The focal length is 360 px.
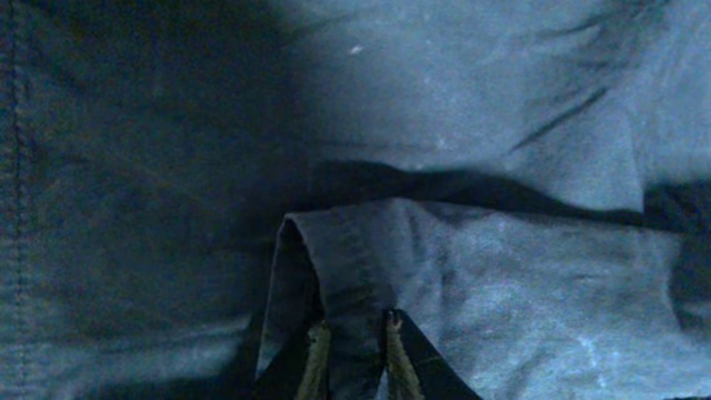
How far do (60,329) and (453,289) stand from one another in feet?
0.39

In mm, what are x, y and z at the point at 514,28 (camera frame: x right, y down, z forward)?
(57, -62, 129)

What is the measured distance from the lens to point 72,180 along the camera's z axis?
93 millimetres

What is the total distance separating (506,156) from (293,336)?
0.10 m

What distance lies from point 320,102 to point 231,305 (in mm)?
67

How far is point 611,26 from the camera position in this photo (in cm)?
14.4

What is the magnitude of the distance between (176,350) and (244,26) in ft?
0.32

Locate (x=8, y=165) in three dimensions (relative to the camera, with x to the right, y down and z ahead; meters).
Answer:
(-0.087, -0.009, 0.089)

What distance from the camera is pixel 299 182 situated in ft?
0.37

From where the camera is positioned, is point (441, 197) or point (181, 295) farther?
point (441, 197)

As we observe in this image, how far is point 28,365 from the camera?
9.5cm

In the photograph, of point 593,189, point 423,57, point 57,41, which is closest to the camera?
point 57,41

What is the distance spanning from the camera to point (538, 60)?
135 millimetres

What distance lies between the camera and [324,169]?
114 millimetres

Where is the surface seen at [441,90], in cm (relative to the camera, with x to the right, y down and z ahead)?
(2.8, -3.8, 12.2)

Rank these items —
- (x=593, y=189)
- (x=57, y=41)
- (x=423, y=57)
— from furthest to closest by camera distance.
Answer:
(x=593, y=189) > (x=423, y=57) > (x=57, y=41)

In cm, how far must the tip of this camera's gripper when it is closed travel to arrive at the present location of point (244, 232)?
4.3

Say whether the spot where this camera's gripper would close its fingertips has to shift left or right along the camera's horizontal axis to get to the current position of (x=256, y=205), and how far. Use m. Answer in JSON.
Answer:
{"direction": "left", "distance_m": 0.030}

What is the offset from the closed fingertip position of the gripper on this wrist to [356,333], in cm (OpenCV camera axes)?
(0.0, -0.1, -0.6)

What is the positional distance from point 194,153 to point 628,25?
173mm

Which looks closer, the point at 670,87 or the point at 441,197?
the point at 441,197

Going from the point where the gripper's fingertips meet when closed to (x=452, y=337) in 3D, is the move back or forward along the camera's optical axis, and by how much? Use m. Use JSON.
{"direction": "forward", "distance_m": 0.034}

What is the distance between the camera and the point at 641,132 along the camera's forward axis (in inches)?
6.14

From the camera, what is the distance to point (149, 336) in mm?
103

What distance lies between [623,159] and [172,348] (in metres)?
0.19

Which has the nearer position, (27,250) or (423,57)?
(27,250)

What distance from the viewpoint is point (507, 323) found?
0.14 m
